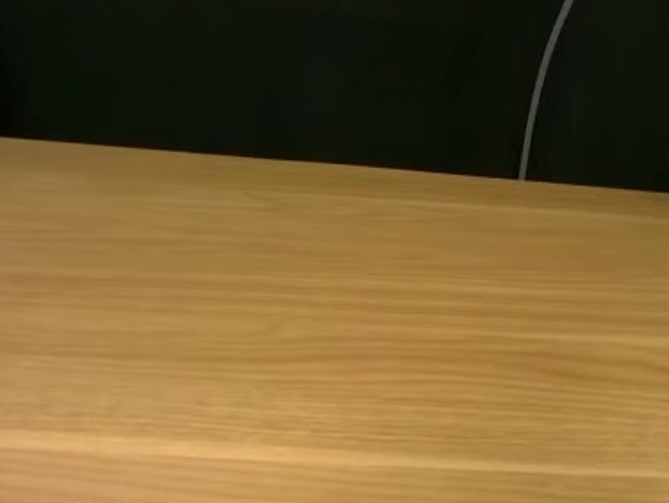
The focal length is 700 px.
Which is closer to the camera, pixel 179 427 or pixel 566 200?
pixel 179 427

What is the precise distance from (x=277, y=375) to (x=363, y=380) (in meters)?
0.043

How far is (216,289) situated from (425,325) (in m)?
0.126

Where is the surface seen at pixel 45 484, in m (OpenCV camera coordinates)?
(-0.116, 0.094, 0.293)

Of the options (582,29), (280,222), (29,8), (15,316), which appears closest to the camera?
(15,316)

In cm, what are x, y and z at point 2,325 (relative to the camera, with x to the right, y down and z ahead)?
(-17.3, 4.0, 39.1)

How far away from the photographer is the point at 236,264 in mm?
455

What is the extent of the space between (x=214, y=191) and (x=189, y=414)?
25.8 centimetres

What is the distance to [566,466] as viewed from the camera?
300mm

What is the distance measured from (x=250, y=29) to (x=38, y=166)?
22.9 cm

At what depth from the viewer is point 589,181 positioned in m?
0.705

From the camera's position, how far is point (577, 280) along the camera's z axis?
453 mm

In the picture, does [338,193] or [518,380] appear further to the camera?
[338,193]

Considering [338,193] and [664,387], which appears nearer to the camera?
[664,387]

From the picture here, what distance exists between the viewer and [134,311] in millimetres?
406

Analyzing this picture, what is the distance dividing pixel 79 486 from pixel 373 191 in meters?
0.342

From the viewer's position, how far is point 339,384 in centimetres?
35.2

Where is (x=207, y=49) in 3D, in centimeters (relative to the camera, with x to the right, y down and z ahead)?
(-11.6, -19.0, 69.1)

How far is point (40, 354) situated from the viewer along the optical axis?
369 mm

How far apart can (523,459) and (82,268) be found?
288mm

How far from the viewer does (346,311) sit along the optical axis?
412 mm

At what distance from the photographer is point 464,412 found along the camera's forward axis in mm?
333

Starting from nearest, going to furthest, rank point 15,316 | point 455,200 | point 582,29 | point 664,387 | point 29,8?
point 664,387, point 15,316, point 455,200, point 582,29, point 29,8
